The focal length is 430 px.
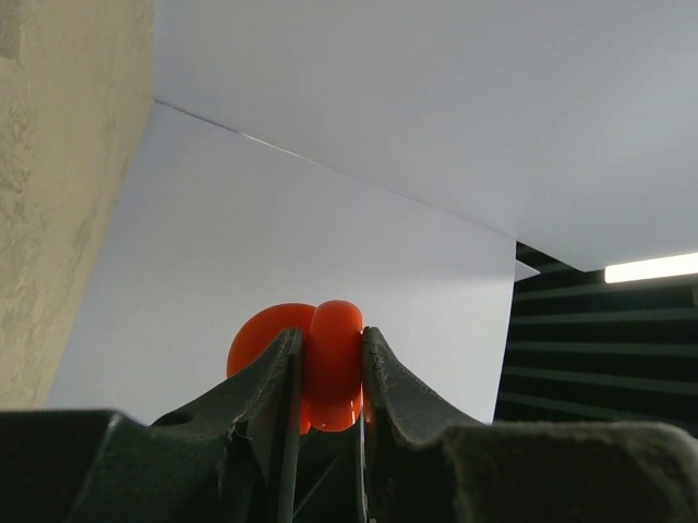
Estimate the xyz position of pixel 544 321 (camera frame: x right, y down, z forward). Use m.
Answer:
(1.084, 0.324, 2.407)

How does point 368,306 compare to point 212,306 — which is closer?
point 212,306

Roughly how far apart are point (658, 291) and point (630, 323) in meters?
0.190

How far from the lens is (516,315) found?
2.588 m

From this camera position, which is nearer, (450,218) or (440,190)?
(440,190)

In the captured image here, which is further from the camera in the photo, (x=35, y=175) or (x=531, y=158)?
(x=531, y=158)

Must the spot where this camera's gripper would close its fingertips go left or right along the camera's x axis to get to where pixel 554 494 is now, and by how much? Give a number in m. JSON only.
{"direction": "right", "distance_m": 0.022}

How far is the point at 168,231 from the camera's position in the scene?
29.54 inches

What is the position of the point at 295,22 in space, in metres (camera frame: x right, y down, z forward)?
(-0.080, -0.325, 0.562)

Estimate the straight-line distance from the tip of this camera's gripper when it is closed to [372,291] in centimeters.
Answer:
77.3

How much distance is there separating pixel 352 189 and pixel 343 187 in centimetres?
2.4

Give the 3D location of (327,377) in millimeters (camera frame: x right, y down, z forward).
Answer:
(-8, 35, 134)

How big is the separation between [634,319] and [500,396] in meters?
0.929

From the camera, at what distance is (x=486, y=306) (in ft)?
3.481

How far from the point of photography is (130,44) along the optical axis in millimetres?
482

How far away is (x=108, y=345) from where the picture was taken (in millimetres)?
677

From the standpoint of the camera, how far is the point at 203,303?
0.754 metres

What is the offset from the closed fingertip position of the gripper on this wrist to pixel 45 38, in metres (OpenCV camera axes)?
(-0.194, -0.173, 0.126)

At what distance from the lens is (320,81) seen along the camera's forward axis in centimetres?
66.4

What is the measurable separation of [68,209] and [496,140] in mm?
634

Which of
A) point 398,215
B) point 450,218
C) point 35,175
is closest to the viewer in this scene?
point 35,175

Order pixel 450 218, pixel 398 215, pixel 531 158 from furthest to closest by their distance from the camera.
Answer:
pixel 450 218, pixel 398 215, pixel 531 158

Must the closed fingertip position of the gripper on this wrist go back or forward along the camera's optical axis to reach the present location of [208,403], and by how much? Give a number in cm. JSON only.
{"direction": "back", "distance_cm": 6.8}

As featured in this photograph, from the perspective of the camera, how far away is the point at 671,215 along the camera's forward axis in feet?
2.817

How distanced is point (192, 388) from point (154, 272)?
209 mm

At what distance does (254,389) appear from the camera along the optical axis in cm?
8.8

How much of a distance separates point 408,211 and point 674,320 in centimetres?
158.4
